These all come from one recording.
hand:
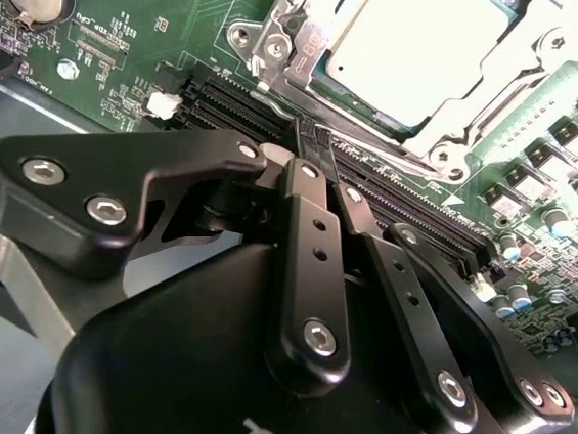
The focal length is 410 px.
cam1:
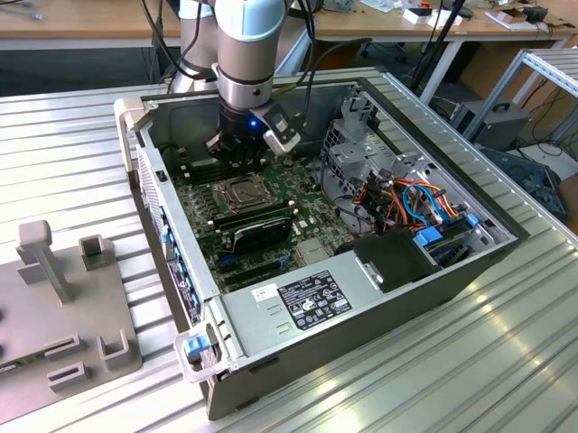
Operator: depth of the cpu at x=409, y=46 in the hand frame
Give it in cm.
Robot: About 13 cm.
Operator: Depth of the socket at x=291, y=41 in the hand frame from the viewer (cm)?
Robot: About 13 cm.
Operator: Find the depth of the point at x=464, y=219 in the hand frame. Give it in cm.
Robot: About 17 cm.
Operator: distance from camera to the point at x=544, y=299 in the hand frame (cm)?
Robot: About 19 cm.
